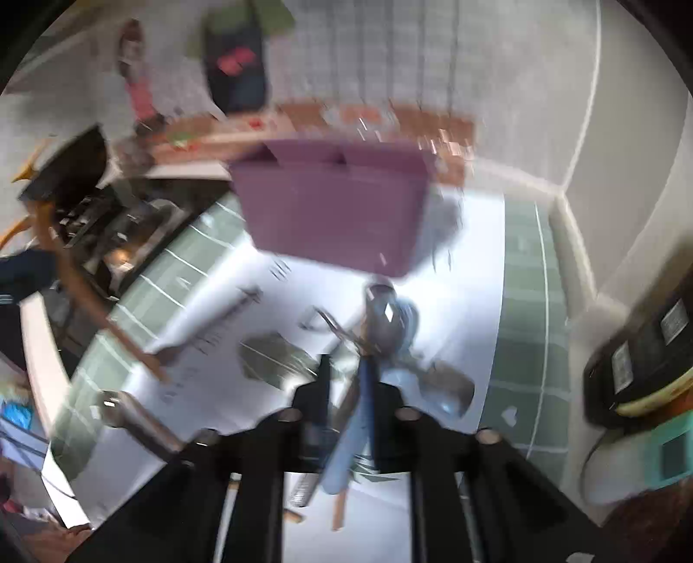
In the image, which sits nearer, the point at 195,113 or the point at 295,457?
the point at 295,457

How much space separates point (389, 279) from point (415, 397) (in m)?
0.113

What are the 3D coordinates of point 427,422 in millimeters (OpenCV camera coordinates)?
(27, 41, 77)

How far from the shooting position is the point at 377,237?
0.709ft

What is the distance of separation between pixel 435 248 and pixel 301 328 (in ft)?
0.539

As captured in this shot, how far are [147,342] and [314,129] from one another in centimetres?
38.1

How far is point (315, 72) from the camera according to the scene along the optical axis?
0.939ft

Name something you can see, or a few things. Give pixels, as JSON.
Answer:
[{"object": "blue-handled metal spoon", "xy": [372, 346]}]

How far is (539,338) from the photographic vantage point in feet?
0.612

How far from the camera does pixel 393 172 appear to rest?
0.232 meters

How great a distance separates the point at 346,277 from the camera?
25.7 cm

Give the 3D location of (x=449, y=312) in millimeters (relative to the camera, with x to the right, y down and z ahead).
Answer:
(93, 17, 225)

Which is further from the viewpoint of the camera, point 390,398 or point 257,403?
point 257,403

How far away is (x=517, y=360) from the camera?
185 millimetres

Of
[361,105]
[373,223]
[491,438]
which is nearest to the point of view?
[491,438]

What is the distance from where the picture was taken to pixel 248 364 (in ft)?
0.677

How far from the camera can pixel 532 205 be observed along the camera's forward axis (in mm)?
288

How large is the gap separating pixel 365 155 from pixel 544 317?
0.229 metres
